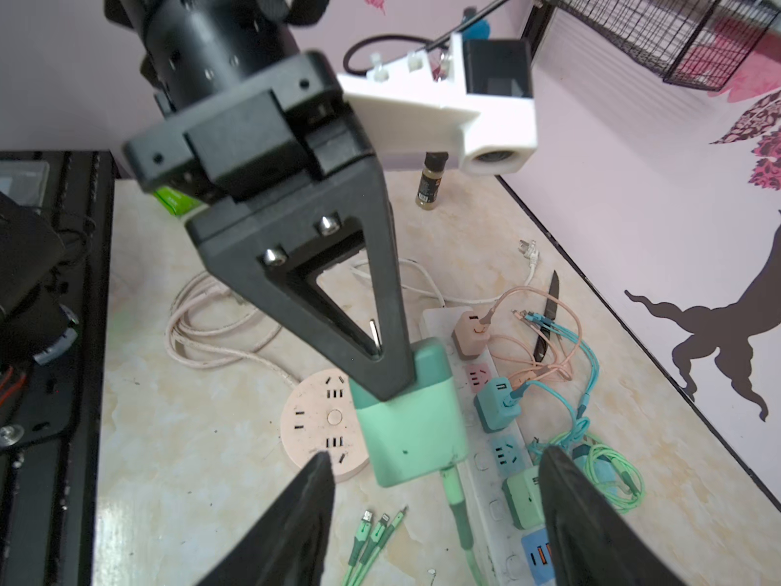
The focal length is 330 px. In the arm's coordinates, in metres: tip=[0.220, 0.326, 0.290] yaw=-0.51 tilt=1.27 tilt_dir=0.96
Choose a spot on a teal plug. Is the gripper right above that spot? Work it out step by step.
Teal plug: at (496, 403)
Where the gripper would land: (340, 580)
Offset right in the image ≈ 0.125 m
Offset up in the image ≈ 0.131 m
Image right, in the arm's axes = (cos(yaw), sin(yaw)) = (cos(-0.51), sin(-0.51)) = (0.873, -0.488)
Image up, in the arm's axes = (-sin(yaw), cos(yaw)) = (0.488, 0.873)
Move = offset right · image right + offset up · image up = 0.125 · (0.873, -0.488) + 0.131 · (0.488, 0.873) = (0.173, 0.053) m
New position = tip + move = (0.220, 0.326) + (0.173, 0.053) = (0.393, 0.379) m
Length of the move = √(0.173² + 0.053²) = 0.181 m
Lined up (within 0.02 m)? 0.181 ≥ 0.02, so no
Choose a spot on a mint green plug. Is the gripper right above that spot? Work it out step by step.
Mint green plug: at (412, 431)
Where the gripper would land: (340, 580)
Offset right in the image ≈ -0.002 m
Offset up in the image ≈ 0.020 m
Image right, in the arm's axes = (cos(yaw), sin(yaw)) = (cos(-0.51), sin(-0.51)) = (0.873, -0.488)
Image up, in the arm's axes = (-sin(yaw), cos(yaw)) = (0.488, 0.873)
Move = offset right · image right + offset up · image up = -0.002 · (0.873, -0.488) + 0.020 · (0.488, 0.873) = (0.008, 0.018) m
New position = tip + move = (0.220, 0.326) + (0.008, 0.018) = (0.228, 0.344) m
Length of the move = √(0.008² + 0.018²) = 0.01970 m
Lined up (within 0.02 m)? 0.01970 < 0.02, so yes
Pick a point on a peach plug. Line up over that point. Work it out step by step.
Peach plug: at (471, 332)
Where the gripper would land: (340, 580)
Offset right in the image ≈ 0.100 m
Offset up in the image ≈ 0.208 m
Image right, in the arm's axes = (cos(yaw), sin(yaw)) = (cos(-0.51), sin(-0.51)) = (0.873, -0.488)
Image up, in the arm's axes = (-sin(yaw), cos(yaw)) = (0.488, 0.873)
Move = offset right · image right + offset up · image up = 0.100 · (0.873, -0.488) + 0.208 · (0.488, 0.873) = (0.189, 0.133) m
New position = tip + move = (0.220, 0.326) + (0.189, 0.133) = (0.409, 0.459) m
Length of the move = √(0.189² + 0.133²) = 0.231 m
Already lined up (within 0.02 m)? 0.231 ≥ 0.02, so no
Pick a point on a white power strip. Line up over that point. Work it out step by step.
White power strip: at (481, 458)
Where the gripper would land: (340, 580)
Offset right in the image ≈ 0.123 m
Offset up in the image ≈ 0.093 m
Image right, in the arm's axes = (cos(yaw), sin(yaw)) = (cos(-0.51), sin(-0.51)) = (0.873, -0.488)
Image up, in the arm's axes = (-sin(yaw), cos(yaw)) = (0.488, 0.873)
Move = offset right · image right + offset up · image up = 0.123 · (0.873, -0.488) + 0.093 · (0.488, 0.873) = (0.153, 0.021) m
New position = tip + move = (0.220, 0.326) + (0.153, 0.021) = (0.373, 0.347) m
Length of the move = √(0.153² + 0.021²) = 0.154 m
Already lined up (within 0.02 m)? 0.154 ≥ 0.02, so no
